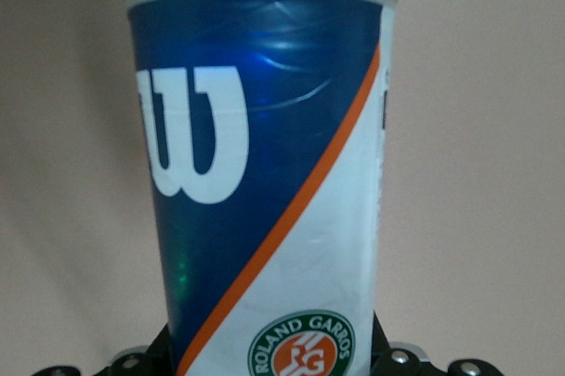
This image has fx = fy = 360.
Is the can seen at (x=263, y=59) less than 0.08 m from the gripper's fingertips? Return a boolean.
false

